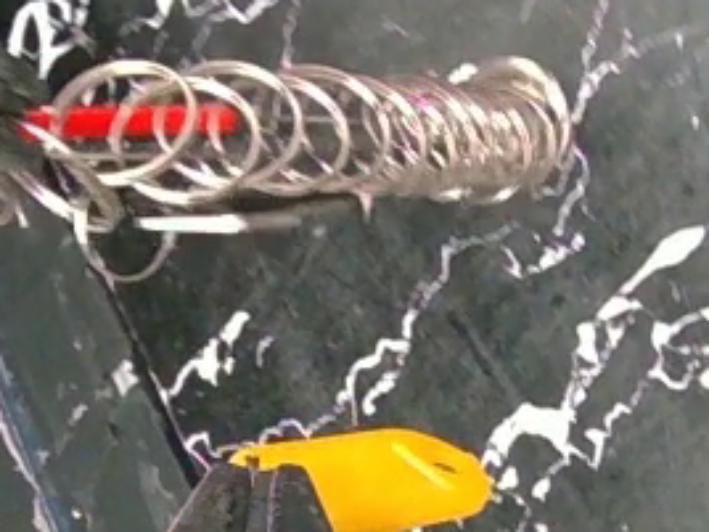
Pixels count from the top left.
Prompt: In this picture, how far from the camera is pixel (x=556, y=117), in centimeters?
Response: It's about 25cm away.

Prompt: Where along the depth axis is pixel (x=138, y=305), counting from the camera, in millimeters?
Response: I'd say 348mm.

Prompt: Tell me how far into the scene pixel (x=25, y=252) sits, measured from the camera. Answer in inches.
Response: Somewhere near 15in.

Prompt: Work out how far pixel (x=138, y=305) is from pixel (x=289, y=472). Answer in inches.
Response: It comes to 9in.

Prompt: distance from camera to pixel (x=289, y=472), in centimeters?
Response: It's roughly 14cm from the lens.

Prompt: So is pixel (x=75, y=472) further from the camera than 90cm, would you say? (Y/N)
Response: N

